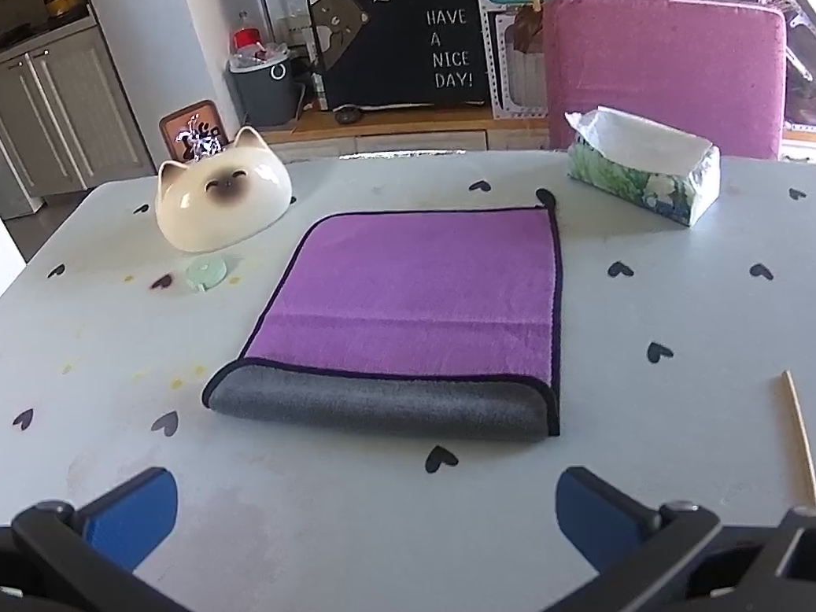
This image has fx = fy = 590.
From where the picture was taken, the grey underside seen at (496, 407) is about 17.5 inches away.
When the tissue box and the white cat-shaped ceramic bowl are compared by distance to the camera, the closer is the tissue box.
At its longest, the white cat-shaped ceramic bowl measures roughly 6.9 inches.
